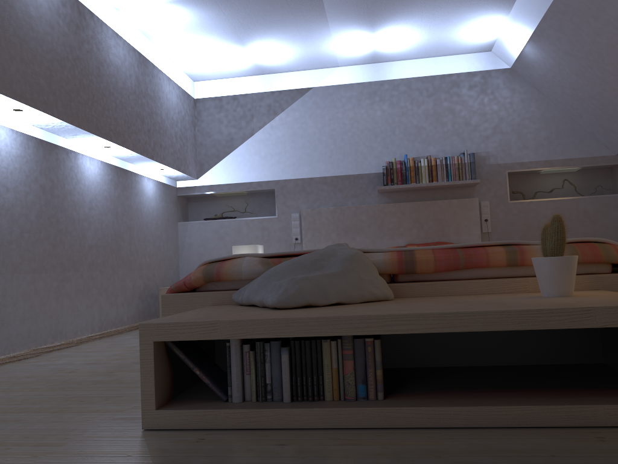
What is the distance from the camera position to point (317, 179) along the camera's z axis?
5232 millimetres

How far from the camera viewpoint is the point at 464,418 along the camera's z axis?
141 centimetres

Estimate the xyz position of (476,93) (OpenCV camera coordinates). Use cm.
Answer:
(158, -131, 506)

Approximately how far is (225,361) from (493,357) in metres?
1.00

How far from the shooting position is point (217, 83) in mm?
5438

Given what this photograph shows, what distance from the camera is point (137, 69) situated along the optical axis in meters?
4.20

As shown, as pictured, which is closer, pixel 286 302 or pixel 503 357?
pixel 286 302

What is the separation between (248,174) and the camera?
5337 millimetres

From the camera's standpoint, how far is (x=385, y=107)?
5.17 m

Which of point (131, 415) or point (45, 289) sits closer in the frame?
point (131, 415)

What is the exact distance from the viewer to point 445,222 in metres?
4.93

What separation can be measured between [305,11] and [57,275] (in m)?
2.60

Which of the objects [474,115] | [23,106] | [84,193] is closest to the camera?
[23,106]

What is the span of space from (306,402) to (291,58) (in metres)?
4.05

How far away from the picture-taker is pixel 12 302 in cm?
297

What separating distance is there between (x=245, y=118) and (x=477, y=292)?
383 cm

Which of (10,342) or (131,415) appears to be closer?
(131,415)

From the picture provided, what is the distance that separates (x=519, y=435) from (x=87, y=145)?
342cm

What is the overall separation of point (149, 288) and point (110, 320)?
0.70 metres

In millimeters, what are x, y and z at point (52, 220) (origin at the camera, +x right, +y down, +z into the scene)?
(-1617, -74, 3369)

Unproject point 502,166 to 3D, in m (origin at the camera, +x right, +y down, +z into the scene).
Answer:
(1.80, -0.61, 4.99)

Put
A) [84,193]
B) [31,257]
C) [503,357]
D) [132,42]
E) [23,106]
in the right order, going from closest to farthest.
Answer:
[503,357]
[23,106]
[31,257]
[84,193]
[132,42]

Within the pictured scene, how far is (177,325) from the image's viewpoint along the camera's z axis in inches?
60.5
